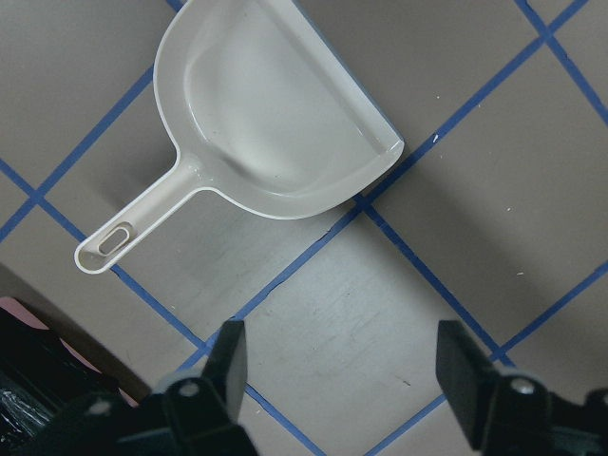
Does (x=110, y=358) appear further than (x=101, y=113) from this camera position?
Yes

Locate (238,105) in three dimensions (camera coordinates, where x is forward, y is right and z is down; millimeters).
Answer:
(433, -71, -118)

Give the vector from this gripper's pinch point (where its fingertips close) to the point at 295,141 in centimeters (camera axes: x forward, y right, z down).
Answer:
(28.2, -2.7, -12.4)

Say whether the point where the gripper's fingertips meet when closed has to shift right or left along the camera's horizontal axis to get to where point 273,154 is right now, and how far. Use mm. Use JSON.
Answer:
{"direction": "left", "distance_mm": 50}

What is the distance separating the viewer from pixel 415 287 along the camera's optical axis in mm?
483

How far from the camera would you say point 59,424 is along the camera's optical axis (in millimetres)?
91

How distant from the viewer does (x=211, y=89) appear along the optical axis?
0.43 metres

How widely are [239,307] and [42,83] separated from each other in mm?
296

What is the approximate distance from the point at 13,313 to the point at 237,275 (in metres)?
0.23

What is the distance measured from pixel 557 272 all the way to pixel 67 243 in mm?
524

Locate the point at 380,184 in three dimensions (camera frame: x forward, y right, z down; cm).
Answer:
(45.7, 7.1, -4.3)

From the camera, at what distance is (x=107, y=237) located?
0.38 meters

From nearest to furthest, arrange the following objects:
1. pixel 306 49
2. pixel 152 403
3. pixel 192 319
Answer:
pixel 152 403, pixel 306 49, pixel 192 319

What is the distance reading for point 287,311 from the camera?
48.6cm

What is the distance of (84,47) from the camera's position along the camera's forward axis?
16.60 inches

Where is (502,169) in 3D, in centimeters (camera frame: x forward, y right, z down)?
(45.6, 19.5, -5.9)

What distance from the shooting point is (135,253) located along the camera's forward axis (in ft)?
1.53

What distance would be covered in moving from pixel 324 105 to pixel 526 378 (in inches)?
14.39

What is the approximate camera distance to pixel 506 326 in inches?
19.55

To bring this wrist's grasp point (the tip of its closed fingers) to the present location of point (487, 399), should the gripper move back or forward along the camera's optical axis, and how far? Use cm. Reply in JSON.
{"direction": "back", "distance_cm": 5.1}

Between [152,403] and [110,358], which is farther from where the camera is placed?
[110,358]

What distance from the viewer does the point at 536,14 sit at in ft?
1.39

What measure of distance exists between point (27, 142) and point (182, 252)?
18.6cm

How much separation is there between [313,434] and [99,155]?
0.39m

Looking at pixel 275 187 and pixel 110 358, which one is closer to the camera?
pixel 275 187

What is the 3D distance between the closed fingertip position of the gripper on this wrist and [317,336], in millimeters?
345

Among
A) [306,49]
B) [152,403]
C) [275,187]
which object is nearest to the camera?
[152,403]
